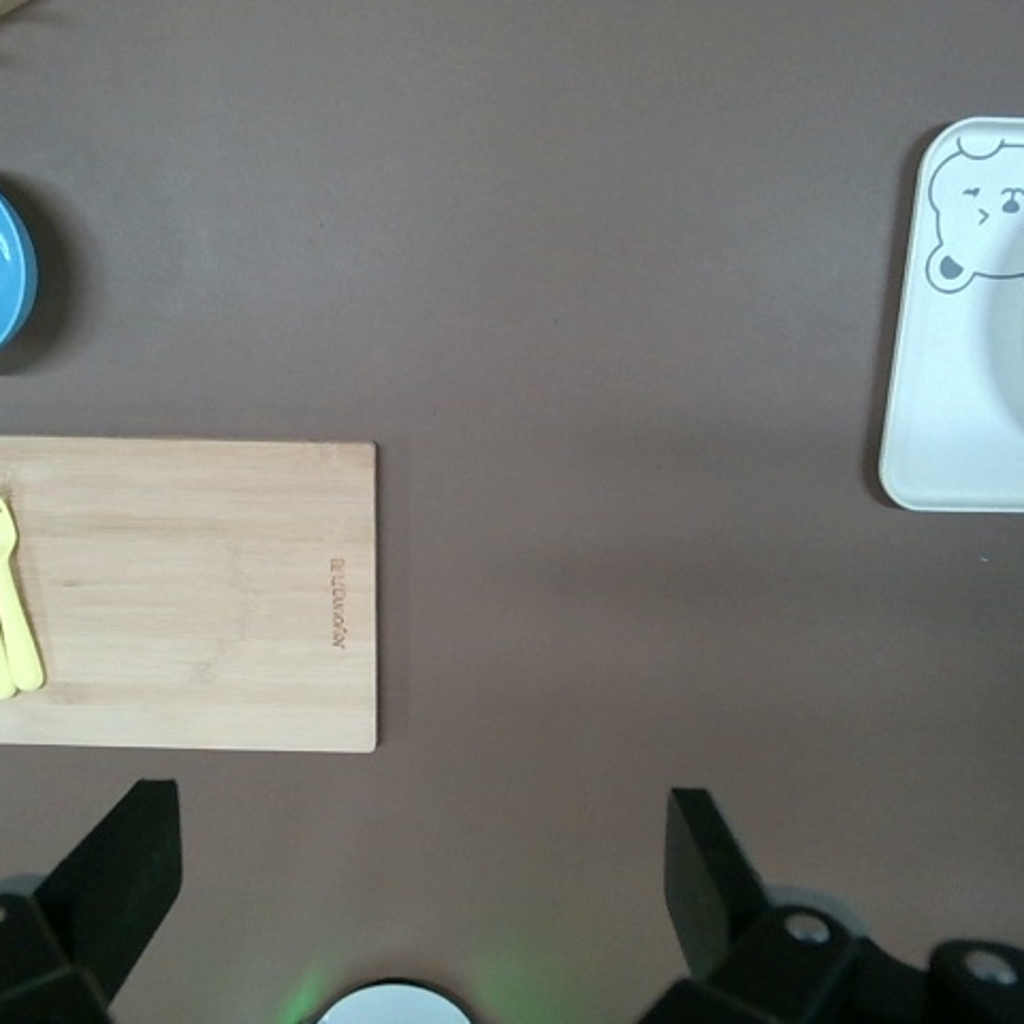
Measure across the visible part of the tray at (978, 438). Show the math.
Physical size ≈ 26.8 cm
Edge pixels: (1015, 509), (1022, 119)
Size in pixels = √((1022 − 1015)² + (509 − 119)²) = 390 px
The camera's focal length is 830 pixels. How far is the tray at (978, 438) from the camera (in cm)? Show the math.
Distance from the camera = focal length × physical size / size in pixels = 830 × 26.8 / 390 = 57.0 cm
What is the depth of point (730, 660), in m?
0.634
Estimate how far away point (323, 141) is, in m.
0.547
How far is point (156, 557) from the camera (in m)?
0.598
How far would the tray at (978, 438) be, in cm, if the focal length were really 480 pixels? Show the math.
Distance from the camera = focal length × physical size / size in pixels = 480 × 26.8 / 390 = 33.0 cm
